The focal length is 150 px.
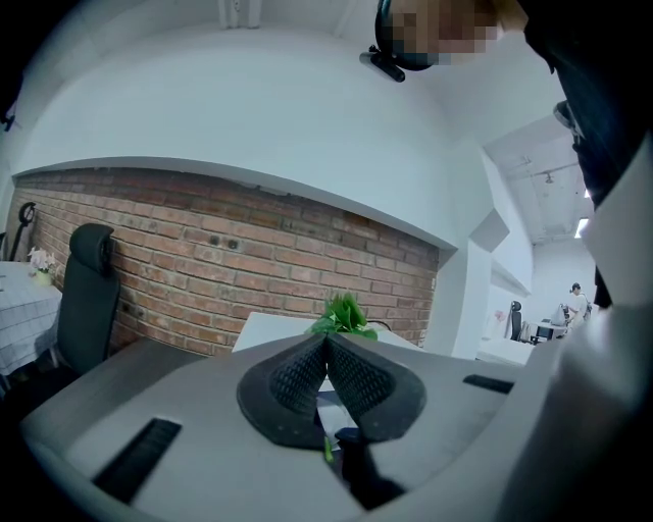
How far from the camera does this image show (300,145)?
441 millimetres

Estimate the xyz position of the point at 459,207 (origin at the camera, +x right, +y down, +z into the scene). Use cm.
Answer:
(76.9, -30.1, 70.3)

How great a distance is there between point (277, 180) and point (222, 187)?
0.752 feet

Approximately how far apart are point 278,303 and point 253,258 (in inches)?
7.18

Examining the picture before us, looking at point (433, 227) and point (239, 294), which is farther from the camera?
point (433, 227)

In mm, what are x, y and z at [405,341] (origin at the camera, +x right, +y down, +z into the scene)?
(219, 228, 371)

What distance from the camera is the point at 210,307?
45.2 cm

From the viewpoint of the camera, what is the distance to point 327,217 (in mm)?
600

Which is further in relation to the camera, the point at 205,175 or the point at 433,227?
the point at 433,227

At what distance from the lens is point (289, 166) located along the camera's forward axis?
1.405 feet

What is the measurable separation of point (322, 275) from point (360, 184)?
366 millimetres

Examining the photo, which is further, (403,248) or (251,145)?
(403,248)

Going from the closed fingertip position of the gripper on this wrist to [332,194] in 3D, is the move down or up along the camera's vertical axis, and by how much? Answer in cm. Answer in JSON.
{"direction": "up", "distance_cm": 26.6}

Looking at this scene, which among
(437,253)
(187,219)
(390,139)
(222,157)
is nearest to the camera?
(222,157)

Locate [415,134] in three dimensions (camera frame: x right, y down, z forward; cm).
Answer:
(49.1, -69.3, 63.8)

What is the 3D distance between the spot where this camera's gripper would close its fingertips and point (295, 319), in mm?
346

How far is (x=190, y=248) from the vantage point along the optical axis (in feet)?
1.44

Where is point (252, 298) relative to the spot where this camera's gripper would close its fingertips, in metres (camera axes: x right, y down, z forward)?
(-0.269, 0.084, 0.392)

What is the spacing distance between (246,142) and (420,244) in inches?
35.78

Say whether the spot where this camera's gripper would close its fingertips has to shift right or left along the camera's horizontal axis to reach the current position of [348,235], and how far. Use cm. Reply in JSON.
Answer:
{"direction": "right", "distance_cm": 8.2}

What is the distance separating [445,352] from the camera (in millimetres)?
621

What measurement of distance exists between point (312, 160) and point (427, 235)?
0.58 meters

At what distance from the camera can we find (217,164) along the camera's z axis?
0.36m

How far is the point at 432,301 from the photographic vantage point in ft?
2.57

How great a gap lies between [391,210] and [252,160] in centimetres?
50.5

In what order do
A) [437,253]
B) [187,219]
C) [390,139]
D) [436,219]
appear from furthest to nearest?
1. [437,253]
2. [436,219]
3. [390,139]
4. [187,219]

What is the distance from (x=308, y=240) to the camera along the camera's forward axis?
575 millimetres
